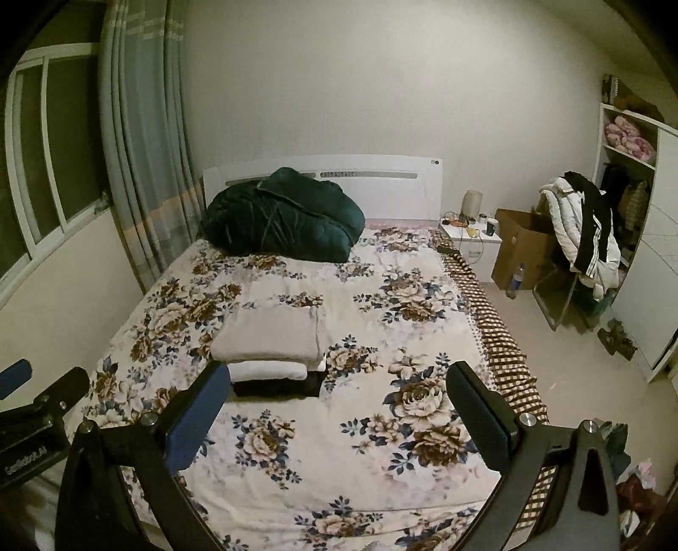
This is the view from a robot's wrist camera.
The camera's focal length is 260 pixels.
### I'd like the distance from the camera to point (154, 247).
1.45 m

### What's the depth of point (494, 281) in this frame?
2.07 m

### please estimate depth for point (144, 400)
0.72 m

